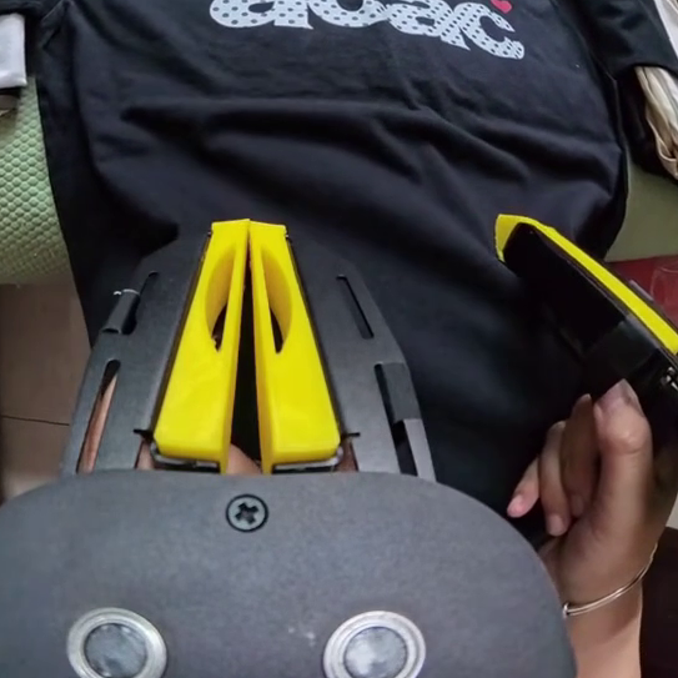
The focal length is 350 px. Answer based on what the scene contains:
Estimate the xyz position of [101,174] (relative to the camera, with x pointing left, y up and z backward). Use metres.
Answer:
(0.127, 0.085, -0.143)

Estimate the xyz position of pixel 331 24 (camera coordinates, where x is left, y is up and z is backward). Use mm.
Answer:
(-7, 210, -175)

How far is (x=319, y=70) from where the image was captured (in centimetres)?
17.5

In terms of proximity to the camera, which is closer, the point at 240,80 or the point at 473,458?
the point at 240,80

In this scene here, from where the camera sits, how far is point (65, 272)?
0.622ft

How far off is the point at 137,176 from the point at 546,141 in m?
0.292

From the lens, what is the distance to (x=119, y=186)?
0.482 ft

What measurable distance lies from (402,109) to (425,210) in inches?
2.70

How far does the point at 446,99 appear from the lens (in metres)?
0.199

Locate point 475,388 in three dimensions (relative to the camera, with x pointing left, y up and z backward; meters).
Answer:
(-0.079, -0.031, -0.202)

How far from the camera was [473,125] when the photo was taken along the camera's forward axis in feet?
0.673

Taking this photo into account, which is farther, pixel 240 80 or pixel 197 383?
pixel 240 80

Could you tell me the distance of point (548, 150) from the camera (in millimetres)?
225

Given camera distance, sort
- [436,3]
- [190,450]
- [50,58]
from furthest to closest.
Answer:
1. [436,3]
2. [50,58]
3. [190,450]

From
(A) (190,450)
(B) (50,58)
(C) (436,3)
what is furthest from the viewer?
(C) (436,3)

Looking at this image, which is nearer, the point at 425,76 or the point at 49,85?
the point at 49,85

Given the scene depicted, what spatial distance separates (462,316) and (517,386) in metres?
0.059

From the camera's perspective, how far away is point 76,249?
15.7cm

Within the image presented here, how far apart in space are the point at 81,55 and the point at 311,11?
0.165 meters

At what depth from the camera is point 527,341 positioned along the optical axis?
211 millimetres

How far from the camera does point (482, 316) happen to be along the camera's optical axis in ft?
0.667

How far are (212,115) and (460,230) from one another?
0.526 feet

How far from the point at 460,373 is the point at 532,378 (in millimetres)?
56
